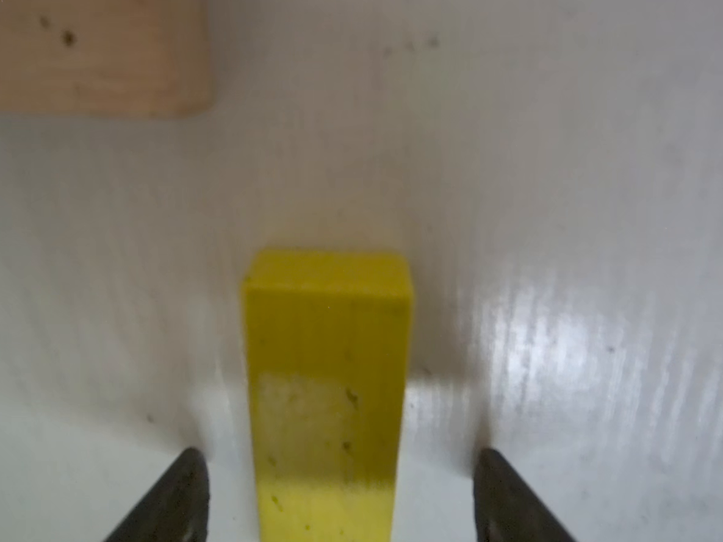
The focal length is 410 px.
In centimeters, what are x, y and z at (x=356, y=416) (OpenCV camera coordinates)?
(-0.1, 2.4, 7.4)

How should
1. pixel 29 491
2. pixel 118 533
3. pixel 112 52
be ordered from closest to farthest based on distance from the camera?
pixel 112 52 → pixel 118 533 → pixel 29 491

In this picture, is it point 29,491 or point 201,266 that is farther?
point 29,491

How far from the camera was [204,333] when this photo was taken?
0.08 metres

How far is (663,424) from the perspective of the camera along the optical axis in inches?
3.67

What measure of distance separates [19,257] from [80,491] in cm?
6.2

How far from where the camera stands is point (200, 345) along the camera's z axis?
0.277 ft

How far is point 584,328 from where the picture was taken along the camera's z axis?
0.08 metres

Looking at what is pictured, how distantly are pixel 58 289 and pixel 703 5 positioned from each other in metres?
0.12

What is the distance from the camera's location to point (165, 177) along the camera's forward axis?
0.224ft

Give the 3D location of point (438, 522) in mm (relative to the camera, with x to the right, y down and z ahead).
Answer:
(19, 59, 108)

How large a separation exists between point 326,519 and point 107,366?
5.5cm

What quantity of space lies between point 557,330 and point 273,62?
0.230ft

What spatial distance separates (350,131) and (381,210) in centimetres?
1.4

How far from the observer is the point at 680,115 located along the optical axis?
0.211 feet

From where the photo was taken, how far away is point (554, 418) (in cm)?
9.3

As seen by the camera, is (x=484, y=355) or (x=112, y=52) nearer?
(x=112, y=52)

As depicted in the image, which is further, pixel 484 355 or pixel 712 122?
pixel 484 355

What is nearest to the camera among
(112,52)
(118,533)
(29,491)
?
(112,52)

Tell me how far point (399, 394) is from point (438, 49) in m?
0.05

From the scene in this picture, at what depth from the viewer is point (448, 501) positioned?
105 millimetres

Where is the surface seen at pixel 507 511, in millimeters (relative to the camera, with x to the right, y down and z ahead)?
(27, 41, 81)

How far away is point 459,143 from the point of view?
0.07 m
